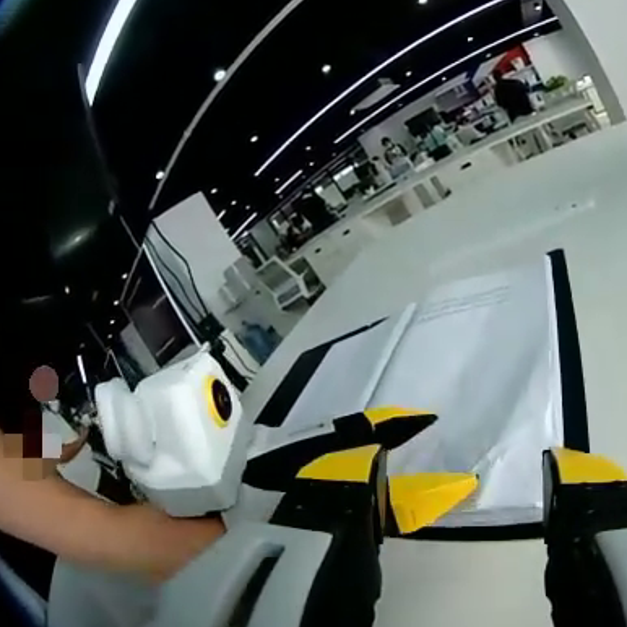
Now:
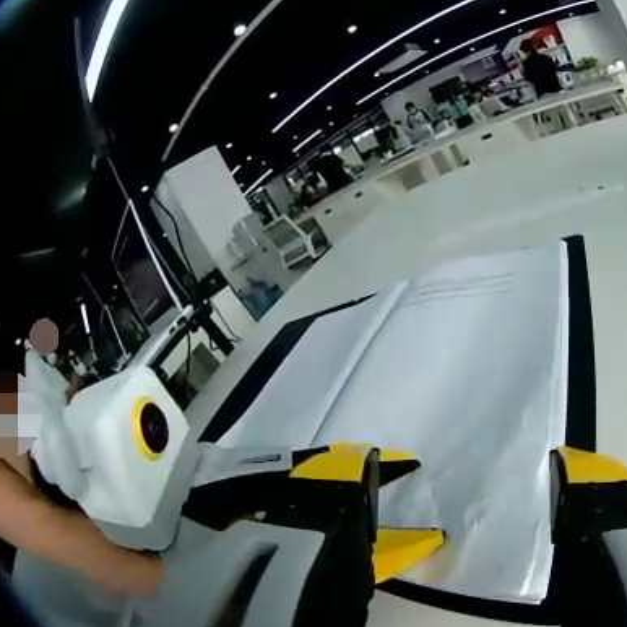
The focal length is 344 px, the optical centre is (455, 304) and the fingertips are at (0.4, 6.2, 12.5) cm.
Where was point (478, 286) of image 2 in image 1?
[476, 300]
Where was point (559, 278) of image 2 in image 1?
[546, 290]
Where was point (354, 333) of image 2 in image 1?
[373, 355]
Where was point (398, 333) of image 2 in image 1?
[412, 351]
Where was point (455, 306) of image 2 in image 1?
[459, 320]
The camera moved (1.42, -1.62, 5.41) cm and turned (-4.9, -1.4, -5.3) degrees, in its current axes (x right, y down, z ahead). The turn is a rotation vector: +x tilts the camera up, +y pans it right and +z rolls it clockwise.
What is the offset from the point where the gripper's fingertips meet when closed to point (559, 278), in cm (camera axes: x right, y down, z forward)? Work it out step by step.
In image 1: (546, 290)
Lens distortion: small
Without the rotation = (546, 290) rotated by (4.9, 1.4, 5.3) degrees = (558, 269)
Shift in y = 269 - 278 = -9 px, too small to triangulate
Estimated depth ≈ 27.2 cm
Right of the camera ≈ 8.5 cm
Down from the camera ≈ -2.2 cm
From the fingertips = (right, down, depth) - fingertips = (8.5, -2.2, 27.2) - (0.4, 6.2, 12.5) = (8.1, -8.4, 14.7) cm
Between the fingers? no
